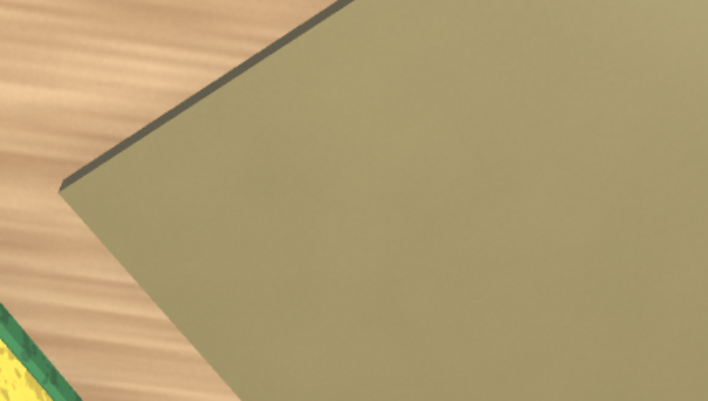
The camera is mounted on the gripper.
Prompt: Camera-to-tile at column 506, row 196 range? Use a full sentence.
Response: The tile at column 506, row 196 lies at roughly 0.138 meters from the camera.

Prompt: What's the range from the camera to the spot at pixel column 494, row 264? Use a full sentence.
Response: The depth of the spot at pixel column 494, row 264 is 0.144 meters.

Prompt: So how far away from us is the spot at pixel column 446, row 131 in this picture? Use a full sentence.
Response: The camera sees the spot at pixel column 446, row 131 at a depth of 0.131 meters.

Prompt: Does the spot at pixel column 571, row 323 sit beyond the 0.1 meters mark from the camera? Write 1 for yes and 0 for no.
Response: 1

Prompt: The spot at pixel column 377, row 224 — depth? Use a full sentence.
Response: From the lens, the spot at pixel column 377, row 224 is about 0.138 meters away.

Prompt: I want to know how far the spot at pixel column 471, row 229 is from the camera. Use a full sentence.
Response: The spot at pixel column 471, row 229 appears at a camera distance of 0.140 meters.

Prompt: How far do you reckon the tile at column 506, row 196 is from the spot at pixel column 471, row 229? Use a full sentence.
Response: The actual distance between the tile at column 506, row 196 and the spot at pixel column 471, row 229 is close to 0.008 meters.

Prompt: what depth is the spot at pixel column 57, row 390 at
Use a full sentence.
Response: Looking through the camera, the spot at pixel column 57, row 390 is about 0.145 meters away.

